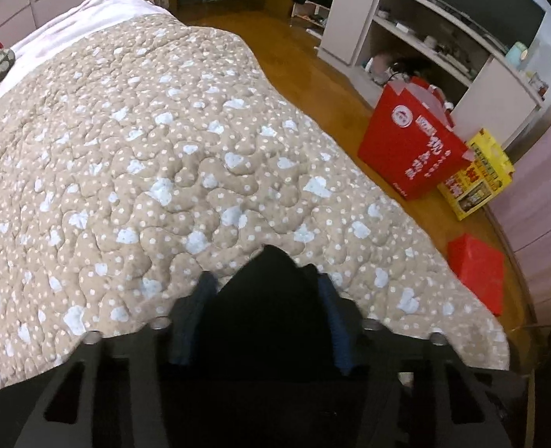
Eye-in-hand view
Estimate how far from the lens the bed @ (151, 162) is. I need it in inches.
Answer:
Its depth is about 5.3 in.
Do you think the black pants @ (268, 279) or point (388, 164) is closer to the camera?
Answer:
The black pants @ (268, 279) is closer.
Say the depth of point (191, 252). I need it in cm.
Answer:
11.9 cm from the camera.
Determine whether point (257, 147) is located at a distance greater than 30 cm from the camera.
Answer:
no
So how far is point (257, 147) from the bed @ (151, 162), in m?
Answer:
approx 0.071 m
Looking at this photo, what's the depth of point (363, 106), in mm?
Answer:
It's roughly 1107 mm from the lens.
